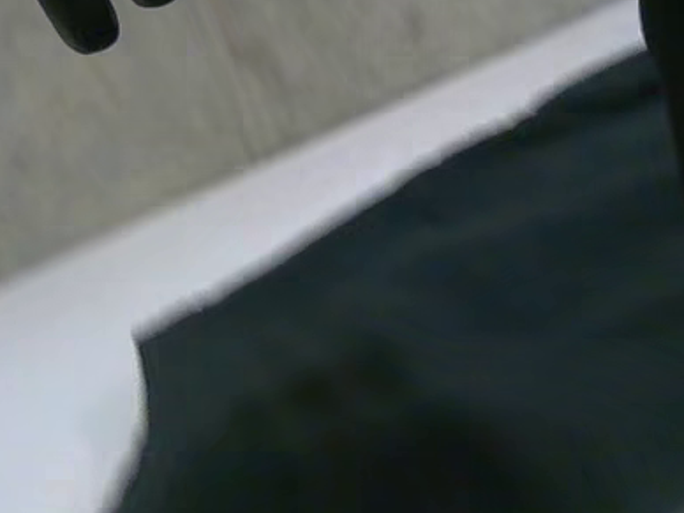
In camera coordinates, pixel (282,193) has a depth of 63.9 cm.
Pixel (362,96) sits 73.9 cm from the camera.
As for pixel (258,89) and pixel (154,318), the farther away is pixel (258,89).
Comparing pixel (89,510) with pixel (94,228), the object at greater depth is pixel (94,228).
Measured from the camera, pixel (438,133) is 63.6 cm away.
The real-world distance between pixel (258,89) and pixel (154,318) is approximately 28.0 cm.
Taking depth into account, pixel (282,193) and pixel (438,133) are 15.4 cm apart.
